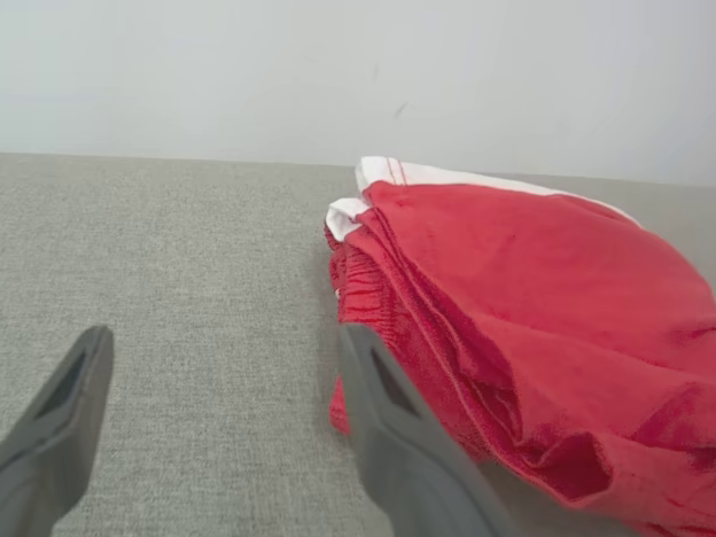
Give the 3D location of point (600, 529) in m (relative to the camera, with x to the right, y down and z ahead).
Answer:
(0.079, 0.087, 0.197)

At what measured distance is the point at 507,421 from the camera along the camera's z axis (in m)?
0.190

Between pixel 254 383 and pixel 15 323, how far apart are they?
0.340 feet

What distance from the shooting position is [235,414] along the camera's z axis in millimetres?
194

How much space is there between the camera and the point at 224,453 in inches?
7.08

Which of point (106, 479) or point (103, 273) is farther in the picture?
point (103, 273)

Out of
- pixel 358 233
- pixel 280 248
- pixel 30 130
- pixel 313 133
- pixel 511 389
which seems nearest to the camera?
pixel 511 389

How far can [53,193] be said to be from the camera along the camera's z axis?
309 millimetres

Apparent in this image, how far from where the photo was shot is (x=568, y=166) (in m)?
0.707

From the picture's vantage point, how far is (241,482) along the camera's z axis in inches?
6.82

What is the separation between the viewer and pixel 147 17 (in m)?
0.499

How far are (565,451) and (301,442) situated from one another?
0.081 m

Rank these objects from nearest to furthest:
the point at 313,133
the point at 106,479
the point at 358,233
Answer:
the point at 106,479 < the point at 358,233 < the point at 313,133

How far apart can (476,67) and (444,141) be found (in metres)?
0.077

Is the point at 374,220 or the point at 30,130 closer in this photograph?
the point at 374,220

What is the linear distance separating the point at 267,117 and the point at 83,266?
0.368 m

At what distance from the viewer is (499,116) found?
0.652 metres

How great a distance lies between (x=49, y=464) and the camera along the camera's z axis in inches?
2.71

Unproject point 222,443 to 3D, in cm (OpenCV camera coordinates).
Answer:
(-4.6, 6.0, 18.3)

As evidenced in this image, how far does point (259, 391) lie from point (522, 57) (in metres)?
0.531

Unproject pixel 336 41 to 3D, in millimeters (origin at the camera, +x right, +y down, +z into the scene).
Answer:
(-23, -216, 564)

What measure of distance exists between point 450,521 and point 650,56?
70.3 centimetres

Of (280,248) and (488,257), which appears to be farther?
(280,248)
